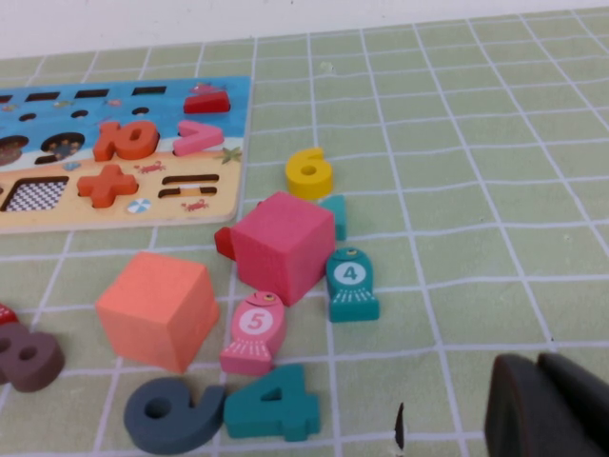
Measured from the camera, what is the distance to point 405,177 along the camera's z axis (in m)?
0.369

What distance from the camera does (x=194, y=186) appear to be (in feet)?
1.194

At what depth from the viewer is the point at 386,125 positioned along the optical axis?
1.373 ft

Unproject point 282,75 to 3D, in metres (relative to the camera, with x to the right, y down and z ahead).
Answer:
(-0.013, -0.135, 0.487)

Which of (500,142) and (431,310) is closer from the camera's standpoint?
(431,310)

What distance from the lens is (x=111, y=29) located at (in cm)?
56.1

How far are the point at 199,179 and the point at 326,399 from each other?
17.9 centimetres

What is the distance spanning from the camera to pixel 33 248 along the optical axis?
331 millimetres

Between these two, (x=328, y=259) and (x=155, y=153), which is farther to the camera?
(x=155, y=153)

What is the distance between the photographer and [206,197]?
354mm

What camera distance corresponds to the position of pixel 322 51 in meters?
0.516

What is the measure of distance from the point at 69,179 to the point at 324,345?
0.690 feet

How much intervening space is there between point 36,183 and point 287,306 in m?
0.197

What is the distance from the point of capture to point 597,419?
3.46 inches

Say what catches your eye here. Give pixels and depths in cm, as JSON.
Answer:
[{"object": "pink cube", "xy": [283, 246], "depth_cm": 26.5}]

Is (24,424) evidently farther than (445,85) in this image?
No

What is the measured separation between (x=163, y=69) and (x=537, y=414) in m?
0.490

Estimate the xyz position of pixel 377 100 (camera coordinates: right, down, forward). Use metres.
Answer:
(0.062, -0.105, 0.448)
